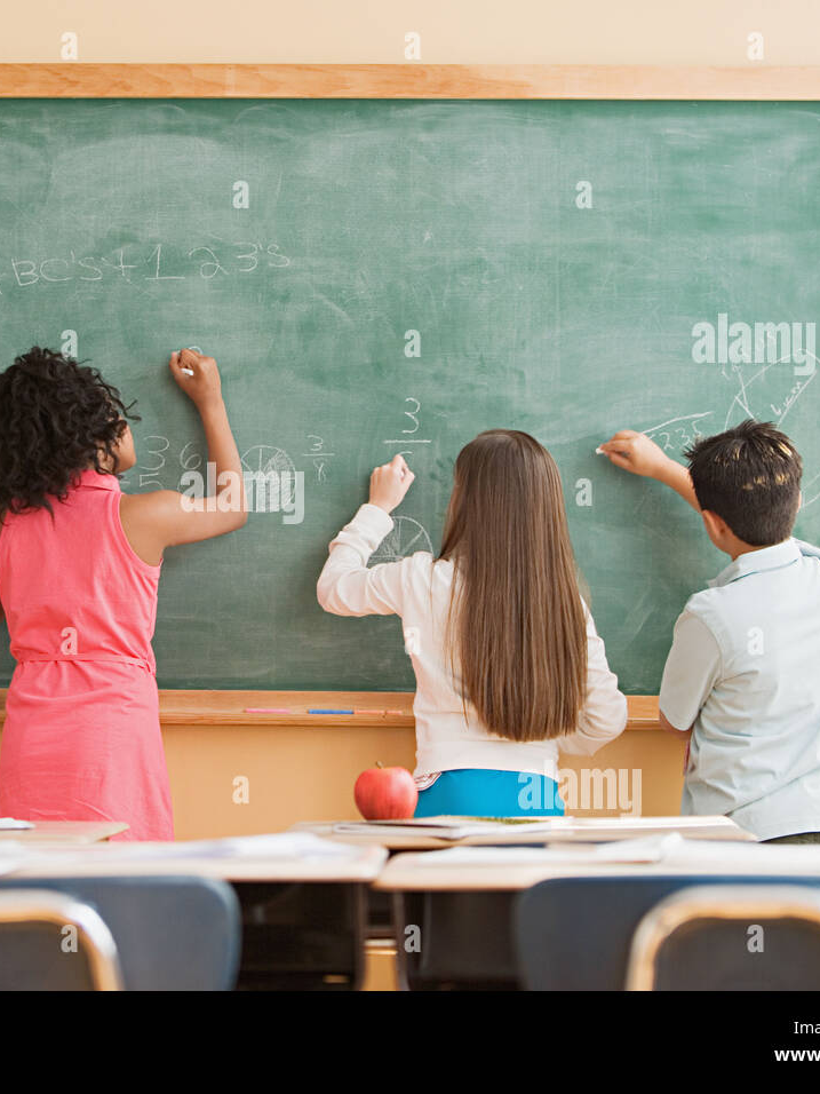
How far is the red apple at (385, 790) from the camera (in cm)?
198.5
